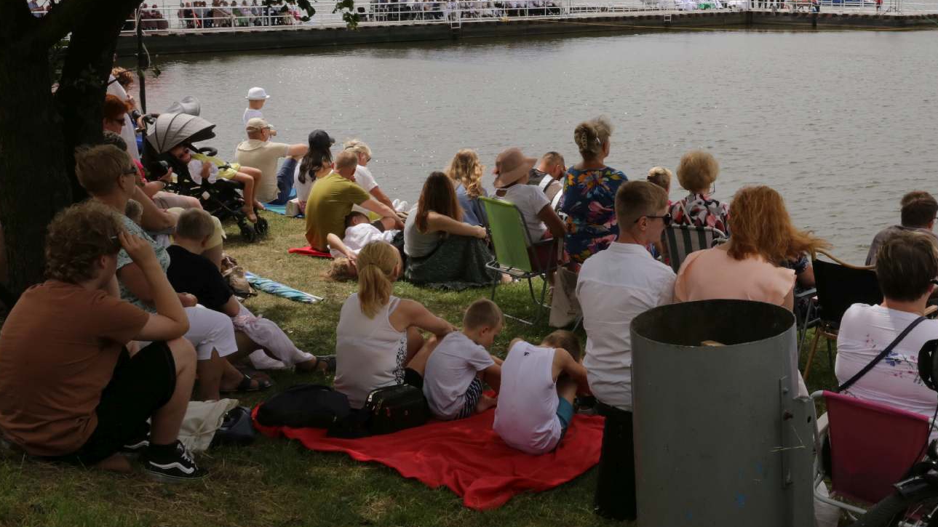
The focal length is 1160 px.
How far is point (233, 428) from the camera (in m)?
5.359
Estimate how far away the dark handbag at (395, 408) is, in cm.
575.0
